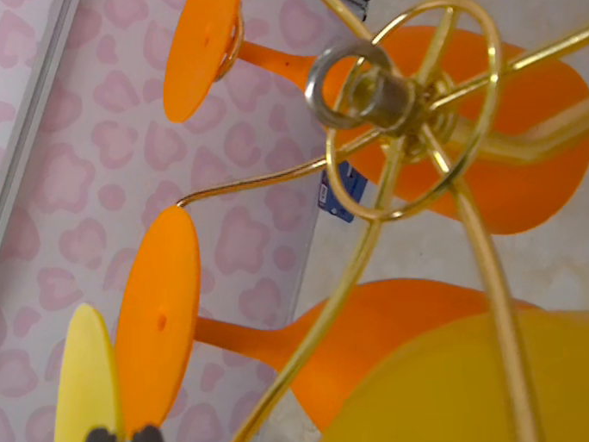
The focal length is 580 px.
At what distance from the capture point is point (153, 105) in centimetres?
76.0

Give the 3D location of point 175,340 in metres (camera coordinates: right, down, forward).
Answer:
(-0.039, 0.036, 0.188)

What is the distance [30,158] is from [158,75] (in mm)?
205

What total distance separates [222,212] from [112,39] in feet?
0.893

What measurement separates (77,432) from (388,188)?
0.308ft

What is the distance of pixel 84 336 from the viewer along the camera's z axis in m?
0.119

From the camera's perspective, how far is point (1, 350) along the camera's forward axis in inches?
26.87

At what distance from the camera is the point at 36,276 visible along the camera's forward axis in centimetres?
69.7

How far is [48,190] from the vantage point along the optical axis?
69.6 centimetres

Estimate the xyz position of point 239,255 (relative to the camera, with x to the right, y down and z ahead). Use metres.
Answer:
(-0.082, 0.044, 0.842)

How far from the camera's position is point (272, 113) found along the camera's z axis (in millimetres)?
851

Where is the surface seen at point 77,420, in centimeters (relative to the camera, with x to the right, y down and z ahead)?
(-4.3, 3.8, 11.5)

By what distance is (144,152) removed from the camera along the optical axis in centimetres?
75.9

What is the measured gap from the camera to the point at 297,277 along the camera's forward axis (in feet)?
2.916

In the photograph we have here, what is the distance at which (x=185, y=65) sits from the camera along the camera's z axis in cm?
24.9

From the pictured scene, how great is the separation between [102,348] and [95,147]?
0.665m
